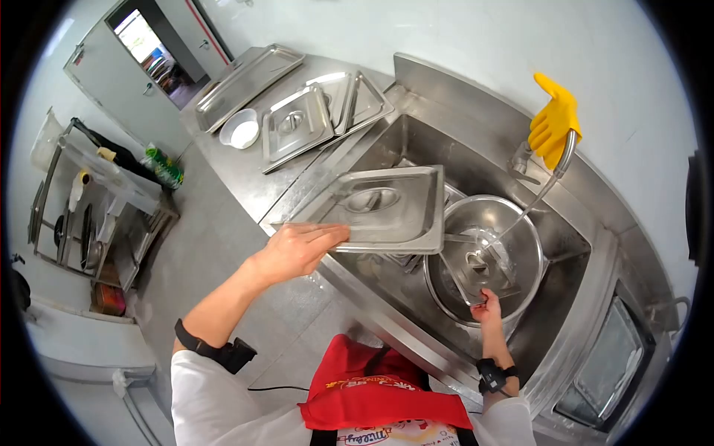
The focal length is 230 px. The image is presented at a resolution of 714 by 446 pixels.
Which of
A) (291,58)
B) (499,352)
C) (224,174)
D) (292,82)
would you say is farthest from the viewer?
(291,58)

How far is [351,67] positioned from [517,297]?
1052mm

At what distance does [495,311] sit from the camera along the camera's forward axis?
17.09 inches

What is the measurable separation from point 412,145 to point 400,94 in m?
0.216

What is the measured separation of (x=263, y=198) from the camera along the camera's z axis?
0.664 meters

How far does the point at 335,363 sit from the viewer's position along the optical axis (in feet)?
1.756

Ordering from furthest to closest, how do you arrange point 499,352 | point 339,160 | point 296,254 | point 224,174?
point 224,174
point 339,160
point 499,352
point 296,254

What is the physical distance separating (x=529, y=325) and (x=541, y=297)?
118mm

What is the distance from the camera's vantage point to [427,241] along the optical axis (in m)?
0.252

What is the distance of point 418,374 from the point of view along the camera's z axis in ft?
1.465

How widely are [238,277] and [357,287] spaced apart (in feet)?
1.075

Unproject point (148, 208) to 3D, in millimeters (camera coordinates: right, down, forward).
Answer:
(-1818, -11, 1387)

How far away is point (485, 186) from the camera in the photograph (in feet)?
2.372

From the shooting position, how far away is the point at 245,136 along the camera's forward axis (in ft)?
2.465

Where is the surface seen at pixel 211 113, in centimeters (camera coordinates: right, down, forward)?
(-81.2, -54.5, 101.7)

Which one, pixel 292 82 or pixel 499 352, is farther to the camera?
pixel 292 82

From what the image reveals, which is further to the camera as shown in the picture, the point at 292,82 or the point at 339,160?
the point at 292,82

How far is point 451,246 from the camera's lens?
2.500ft

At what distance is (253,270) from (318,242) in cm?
10.1

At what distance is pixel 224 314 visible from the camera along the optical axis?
245mm

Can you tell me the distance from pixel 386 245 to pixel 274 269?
14.3 cm

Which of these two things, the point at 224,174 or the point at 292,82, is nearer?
the point at 224,174

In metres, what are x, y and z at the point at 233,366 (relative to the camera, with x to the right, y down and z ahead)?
(-0.181, 0.231, 0.242)
